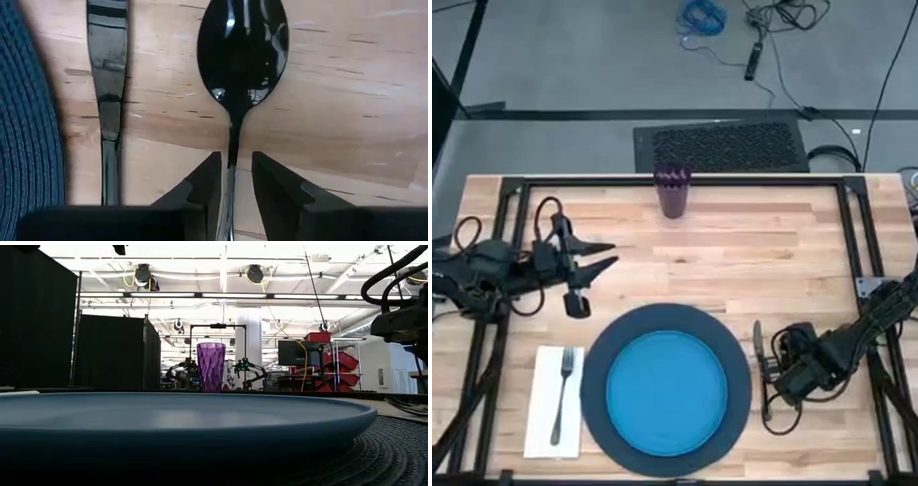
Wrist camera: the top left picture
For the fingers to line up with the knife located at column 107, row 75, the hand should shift 7 cm left.
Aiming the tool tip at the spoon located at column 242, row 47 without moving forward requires 0 cm right and 5 cm up.
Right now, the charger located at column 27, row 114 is 12 cm from the gripper tips.
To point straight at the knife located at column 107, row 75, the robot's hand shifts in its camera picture up.
